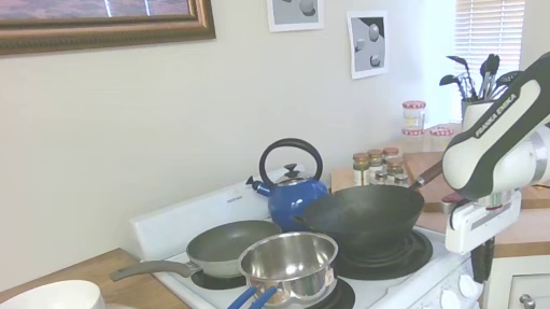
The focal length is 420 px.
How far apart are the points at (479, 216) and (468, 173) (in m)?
0.17
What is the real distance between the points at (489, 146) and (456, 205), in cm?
17.3
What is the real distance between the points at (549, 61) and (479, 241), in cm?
36.7
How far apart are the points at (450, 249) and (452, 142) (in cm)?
20.5
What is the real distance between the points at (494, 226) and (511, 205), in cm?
6.7
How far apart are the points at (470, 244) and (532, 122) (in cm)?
29.5
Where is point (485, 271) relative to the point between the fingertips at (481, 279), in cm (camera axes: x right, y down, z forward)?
0.1, -1.8, -1.9
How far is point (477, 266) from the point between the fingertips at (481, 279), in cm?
3.6
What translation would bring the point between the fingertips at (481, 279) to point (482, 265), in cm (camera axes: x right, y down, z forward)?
-0.9, -3.2, -2.9
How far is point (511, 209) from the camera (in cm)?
80.9
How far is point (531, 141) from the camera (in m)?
0.61
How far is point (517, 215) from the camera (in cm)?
82.7
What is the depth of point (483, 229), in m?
0.76
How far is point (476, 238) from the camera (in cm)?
74.8
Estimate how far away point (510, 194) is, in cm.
74.5
